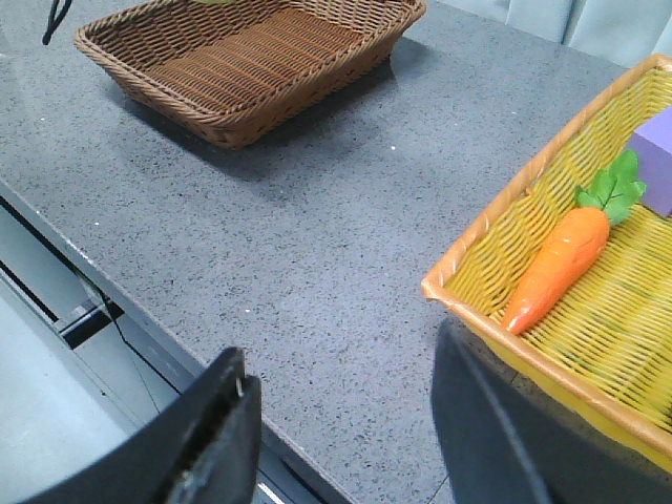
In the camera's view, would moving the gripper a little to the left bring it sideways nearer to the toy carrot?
No.
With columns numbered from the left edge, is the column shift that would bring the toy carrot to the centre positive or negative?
Negative.
